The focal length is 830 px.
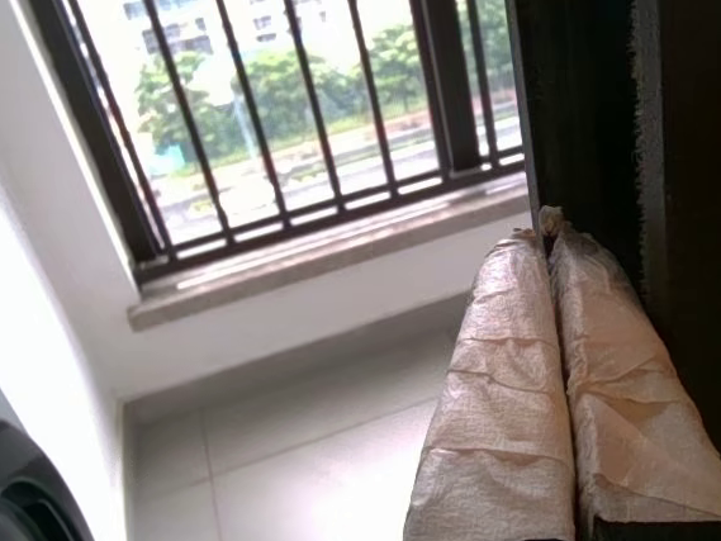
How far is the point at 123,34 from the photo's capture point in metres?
1.66

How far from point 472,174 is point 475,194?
6.7 centimetres

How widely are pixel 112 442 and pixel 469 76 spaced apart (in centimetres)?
108.5

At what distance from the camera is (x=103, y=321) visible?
177.5 centimetres

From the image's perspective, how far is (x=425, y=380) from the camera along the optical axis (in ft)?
5.90

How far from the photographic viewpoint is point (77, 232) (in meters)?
1.69

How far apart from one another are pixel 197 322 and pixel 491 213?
0.70m

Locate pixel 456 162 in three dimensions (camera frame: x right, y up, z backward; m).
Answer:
(0.234, 0.255, -1.948)

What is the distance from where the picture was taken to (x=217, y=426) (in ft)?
5.95

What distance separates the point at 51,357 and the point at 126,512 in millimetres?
343

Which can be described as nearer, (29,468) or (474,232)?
(29,468)

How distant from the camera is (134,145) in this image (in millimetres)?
1763

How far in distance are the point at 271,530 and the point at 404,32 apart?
105.7 cm

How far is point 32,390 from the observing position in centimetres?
126.9

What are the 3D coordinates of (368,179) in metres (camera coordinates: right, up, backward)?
(0.024, 0.209, -1.919)

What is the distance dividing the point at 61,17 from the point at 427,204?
2.713 feet

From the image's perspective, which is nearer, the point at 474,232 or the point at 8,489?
the point at 8,489

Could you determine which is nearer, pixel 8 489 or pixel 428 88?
pixel 8 489

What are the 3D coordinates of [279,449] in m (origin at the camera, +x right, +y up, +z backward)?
(-0.161, -0.370, -1.714)

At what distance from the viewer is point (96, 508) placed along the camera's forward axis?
1.39 meters

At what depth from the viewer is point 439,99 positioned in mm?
1865
